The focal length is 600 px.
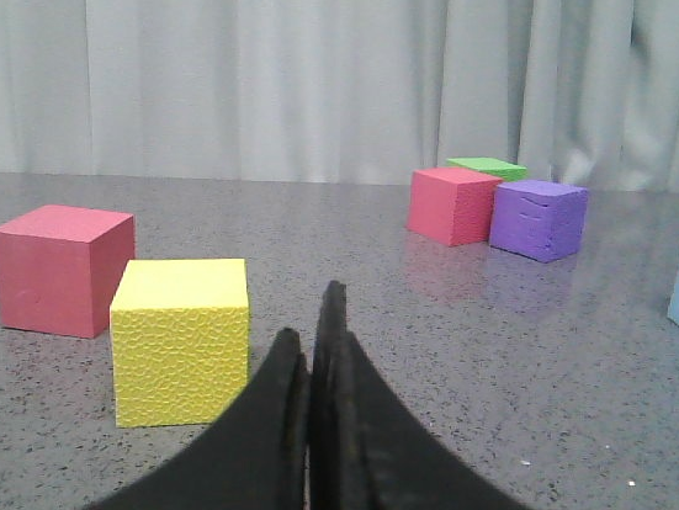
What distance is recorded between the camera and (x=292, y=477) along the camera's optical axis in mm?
73

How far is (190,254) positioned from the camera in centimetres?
50.7

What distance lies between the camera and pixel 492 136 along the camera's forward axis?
31.24 inches

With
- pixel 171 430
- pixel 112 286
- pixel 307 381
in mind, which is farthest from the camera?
pixel 112 286

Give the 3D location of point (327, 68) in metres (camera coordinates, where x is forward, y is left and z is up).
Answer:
(0.752, 0.015, 0.234)

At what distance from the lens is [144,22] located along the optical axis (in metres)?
0.711

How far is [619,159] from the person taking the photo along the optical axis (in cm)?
83.7

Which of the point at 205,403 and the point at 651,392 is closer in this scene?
the point at 205,403

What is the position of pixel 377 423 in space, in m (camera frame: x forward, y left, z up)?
(0.079, -0.005, -0.022)

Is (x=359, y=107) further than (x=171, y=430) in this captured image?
Yes

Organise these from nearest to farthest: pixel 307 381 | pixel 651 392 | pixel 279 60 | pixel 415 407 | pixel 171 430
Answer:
pixel 307 381 < pixel 171 430 < pixel 415 407 < pixel 651 392 < pixel 279 60

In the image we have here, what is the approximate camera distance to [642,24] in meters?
0.789

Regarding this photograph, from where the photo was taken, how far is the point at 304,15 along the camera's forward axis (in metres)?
0.732

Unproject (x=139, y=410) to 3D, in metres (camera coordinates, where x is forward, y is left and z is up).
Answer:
(0.277, 0.091, -0.071)

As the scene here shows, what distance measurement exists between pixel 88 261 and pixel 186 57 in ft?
1.515

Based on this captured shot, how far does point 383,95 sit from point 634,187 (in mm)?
377

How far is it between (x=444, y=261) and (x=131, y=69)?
460mm

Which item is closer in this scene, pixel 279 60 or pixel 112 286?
pixel 112 286

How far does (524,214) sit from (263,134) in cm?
36.9

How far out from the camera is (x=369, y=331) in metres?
0.387

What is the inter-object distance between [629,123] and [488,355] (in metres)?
0.599

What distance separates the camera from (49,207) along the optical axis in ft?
1.286

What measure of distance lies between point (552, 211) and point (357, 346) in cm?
45.3
